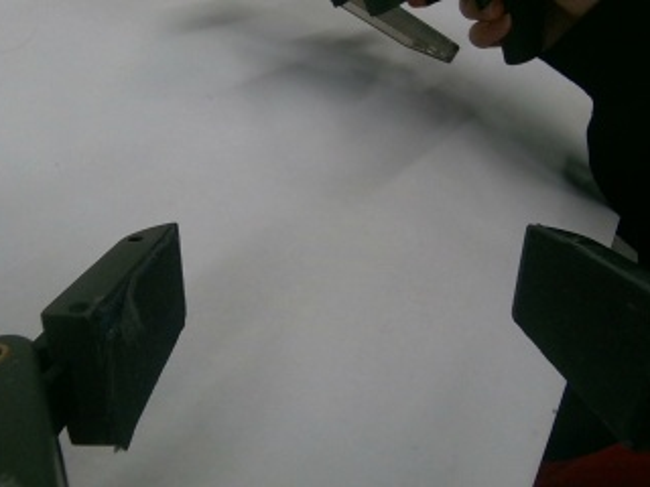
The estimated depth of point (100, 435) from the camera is 67 mm.
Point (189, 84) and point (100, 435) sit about 222 mm from each other.
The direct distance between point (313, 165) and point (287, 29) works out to 133 mm.
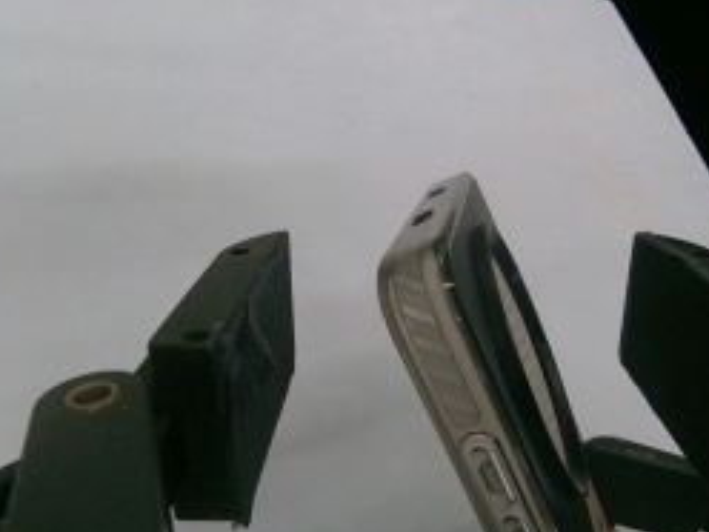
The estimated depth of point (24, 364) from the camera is 169 mm.
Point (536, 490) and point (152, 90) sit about 194 mm from each other.
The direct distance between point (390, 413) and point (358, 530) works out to 41 mm.
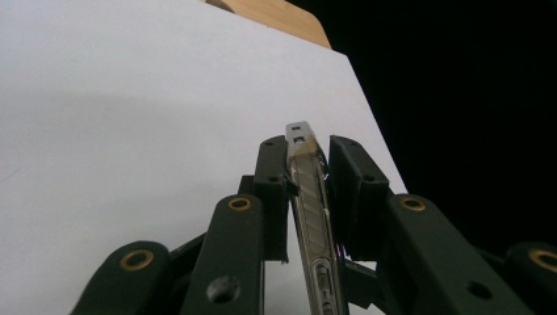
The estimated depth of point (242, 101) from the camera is 272 mm.
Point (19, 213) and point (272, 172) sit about 133 mm from each other.
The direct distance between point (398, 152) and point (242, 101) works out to 608 mm.
